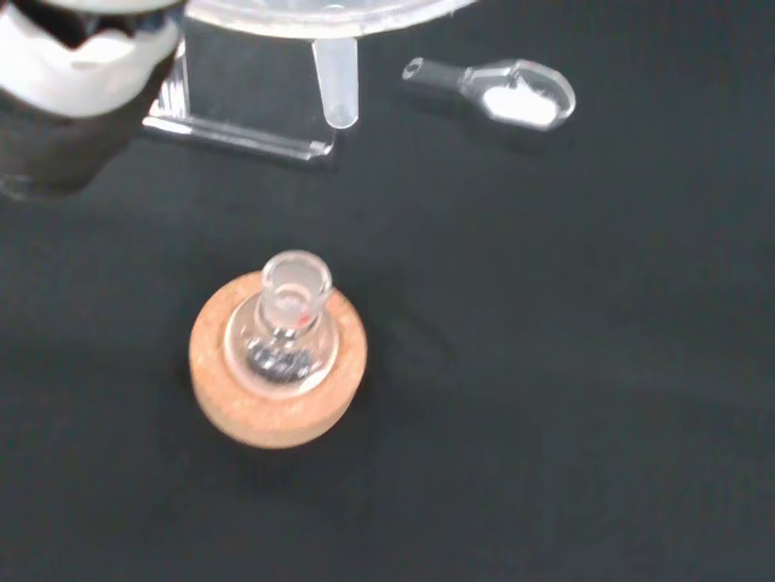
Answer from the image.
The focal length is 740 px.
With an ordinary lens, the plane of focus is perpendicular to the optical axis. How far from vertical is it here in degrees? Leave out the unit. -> 61
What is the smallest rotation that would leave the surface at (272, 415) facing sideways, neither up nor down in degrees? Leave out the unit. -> 79
